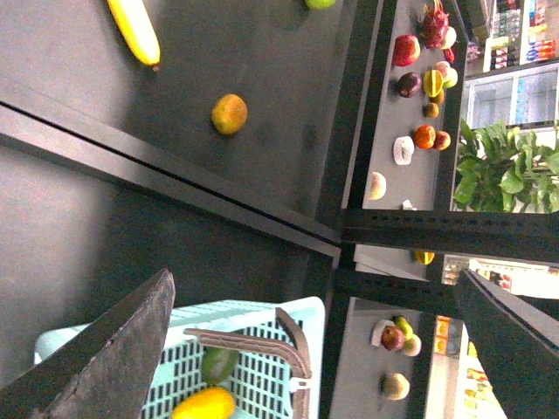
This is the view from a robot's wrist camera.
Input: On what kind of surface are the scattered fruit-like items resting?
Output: They are resting on flat, dark grey panels divided by raised black bars.
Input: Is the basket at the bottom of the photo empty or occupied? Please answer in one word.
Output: Occupied
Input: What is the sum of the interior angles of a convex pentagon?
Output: 540 degrees
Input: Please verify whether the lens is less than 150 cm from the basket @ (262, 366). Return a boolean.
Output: true
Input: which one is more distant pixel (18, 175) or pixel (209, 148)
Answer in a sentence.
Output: Looking at pixel (18, 175) and pixel (209, 148), the one further back is pixel (209, 148).
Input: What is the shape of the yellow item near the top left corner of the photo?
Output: It is long and narrow, with a tapered end.
